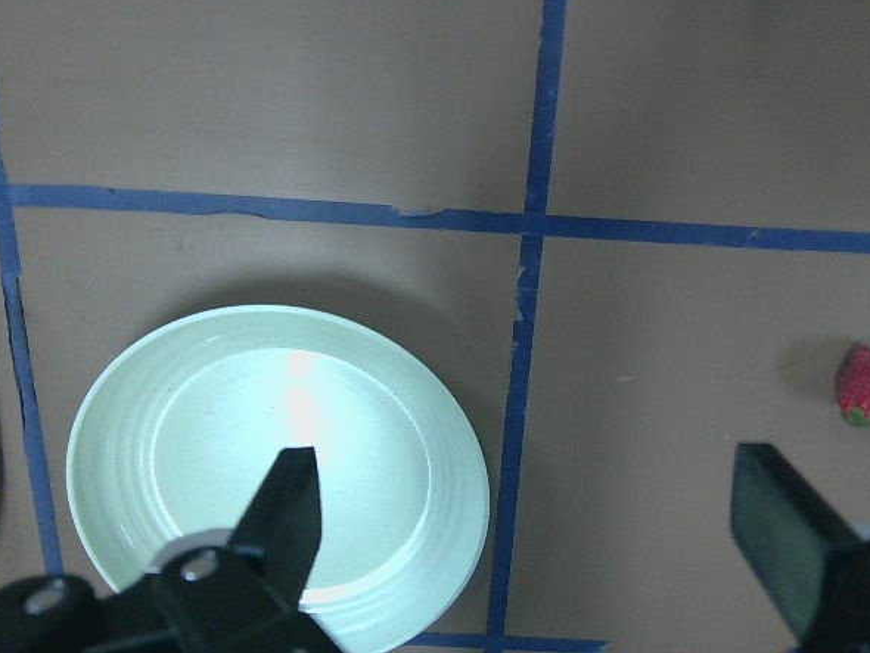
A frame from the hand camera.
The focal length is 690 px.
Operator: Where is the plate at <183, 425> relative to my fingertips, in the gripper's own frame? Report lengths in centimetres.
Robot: 15.4 cm left, 5.6 cm down, 15.9 cm forward.
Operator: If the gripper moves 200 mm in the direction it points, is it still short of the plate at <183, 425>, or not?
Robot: No.
